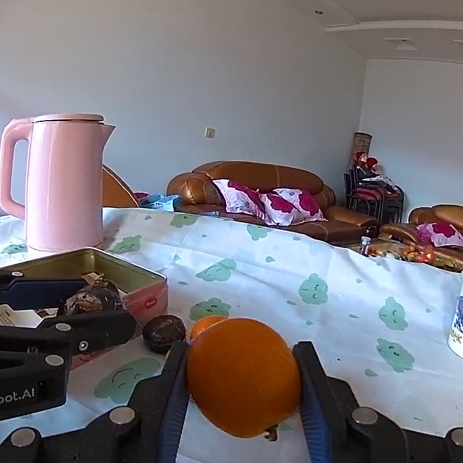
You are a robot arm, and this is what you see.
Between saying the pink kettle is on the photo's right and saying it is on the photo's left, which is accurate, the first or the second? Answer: The second.
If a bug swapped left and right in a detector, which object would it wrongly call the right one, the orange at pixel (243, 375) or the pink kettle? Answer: The pink kettle.
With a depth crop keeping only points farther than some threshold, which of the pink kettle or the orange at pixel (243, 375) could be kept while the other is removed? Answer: The pink kettle.
